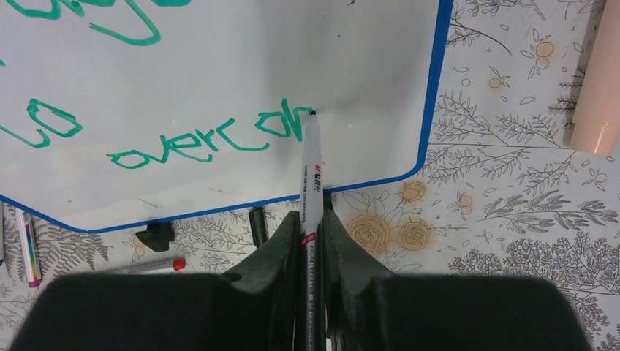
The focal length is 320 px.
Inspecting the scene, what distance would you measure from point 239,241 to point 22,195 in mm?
160

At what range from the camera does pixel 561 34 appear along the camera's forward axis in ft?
0.78

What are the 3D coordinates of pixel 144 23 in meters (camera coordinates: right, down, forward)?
(-0.068, -0.063, 0.126)

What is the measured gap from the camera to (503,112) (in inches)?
9.89

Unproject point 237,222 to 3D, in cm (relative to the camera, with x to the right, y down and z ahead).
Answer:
(-6.8, 4.0, 28.7)

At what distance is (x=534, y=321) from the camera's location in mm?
31

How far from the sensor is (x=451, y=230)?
0.27m

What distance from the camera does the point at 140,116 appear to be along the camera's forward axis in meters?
0.17

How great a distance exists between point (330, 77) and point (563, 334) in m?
0.14

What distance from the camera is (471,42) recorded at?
24.5 cm

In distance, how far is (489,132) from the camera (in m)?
0.26

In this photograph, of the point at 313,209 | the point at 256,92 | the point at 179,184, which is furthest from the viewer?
the point at 179,184

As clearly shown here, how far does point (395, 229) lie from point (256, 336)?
0.23m

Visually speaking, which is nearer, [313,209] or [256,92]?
[313,209]

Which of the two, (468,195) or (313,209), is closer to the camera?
(313,209)

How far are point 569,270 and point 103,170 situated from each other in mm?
371

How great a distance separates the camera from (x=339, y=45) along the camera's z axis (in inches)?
5.60

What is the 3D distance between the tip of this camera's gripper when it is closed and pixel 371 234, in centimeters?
14.2

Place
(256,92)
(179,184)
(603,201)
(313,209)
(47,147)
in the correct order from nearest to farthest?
(313,209)
(256,92)
(47,147)
(179,184)
(603,201)

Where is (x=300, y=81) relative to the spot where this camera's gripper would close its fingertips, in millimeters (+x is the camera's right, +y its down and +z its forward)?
(-5, -67, 9)

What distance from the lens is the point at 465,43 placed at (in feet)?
0.80

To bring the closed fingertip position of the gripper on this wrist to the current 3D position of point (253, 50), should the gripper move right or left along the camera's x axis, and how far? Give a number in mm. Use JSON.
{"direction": "left", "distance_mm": 26}

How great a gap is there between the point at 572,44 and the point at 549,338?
29.7 cm

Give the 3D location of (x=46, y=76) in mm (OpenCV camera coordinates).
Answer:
(-122, -47, 143)

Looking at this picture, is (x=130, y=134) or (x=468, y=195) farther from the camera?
(x=468, y=195)

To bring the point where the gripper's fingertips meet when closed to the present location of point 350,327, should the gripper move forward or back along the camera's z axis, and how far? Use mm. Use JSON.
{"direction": "back", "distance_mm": 94}

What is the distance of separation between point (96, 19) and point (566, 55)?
30.5 cm
